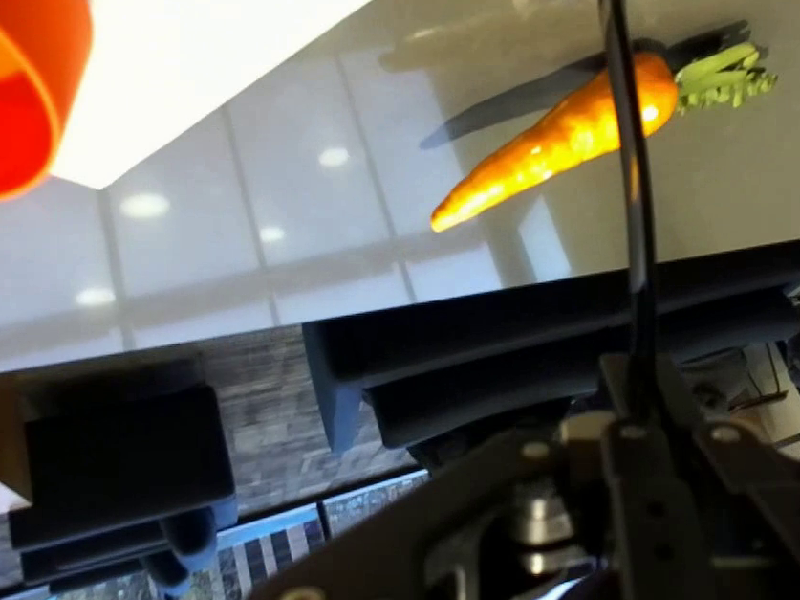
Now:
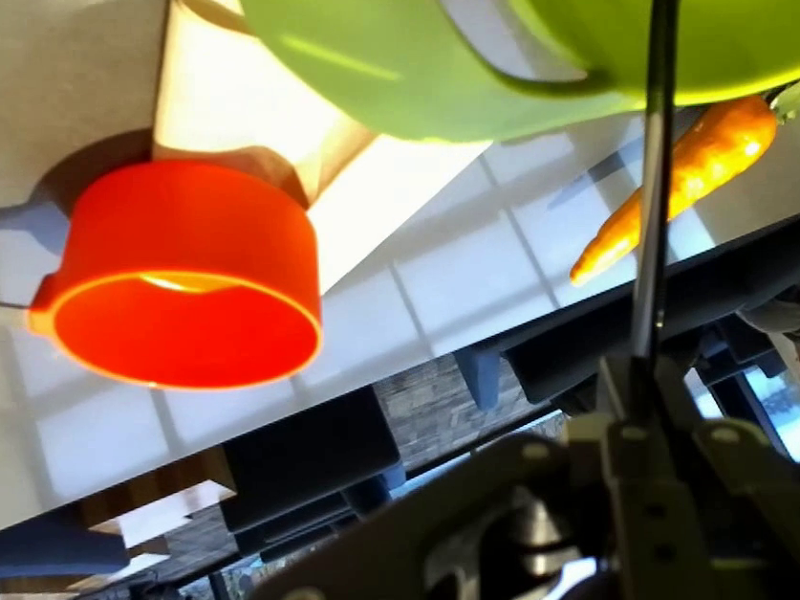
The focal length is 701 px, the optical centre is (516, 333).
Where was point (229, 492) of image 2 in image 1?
[23, 501]
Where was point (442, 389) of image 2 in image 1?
[297, 430]
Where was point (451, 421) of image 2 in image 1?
[302, 466]
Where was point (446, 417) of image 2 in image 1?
[297, 461]
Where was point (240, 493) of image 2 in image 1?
[36, 505]
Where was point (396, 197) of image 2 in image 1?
[230, 45]
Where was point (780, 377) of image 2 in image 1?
hidden
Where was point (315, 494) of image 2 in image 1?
[127, 518]
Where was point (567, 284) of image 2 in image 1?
[434, 267]
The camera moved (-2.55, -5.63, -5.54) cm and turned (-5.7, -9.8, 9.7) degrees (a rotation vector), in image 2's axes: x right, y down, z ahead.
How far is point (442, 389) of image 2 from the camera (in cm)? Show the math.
In image 1: (297, 430)
Lens distortion: small
With the camera's turn undone = (297, 430) rotated by (5.7, 9.8, -9.7) degrees = (437, 382)
Parallax in y = 382 - 389 = -7 px, too small to triangulate
Estimated depth ≈ 462.0 cm
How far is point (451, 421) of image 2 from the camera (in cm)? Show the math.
In image 1: (302, 466)
Lens distortion: small
With the camera's turn undone = (302, 466) rotated by (5.7, 9.8, -9.7) degrees = (448, 414)
Parallax in y = 414 - 421 = -7 px, too small to triangulate
Estimated depth ≈ 556.3 cm
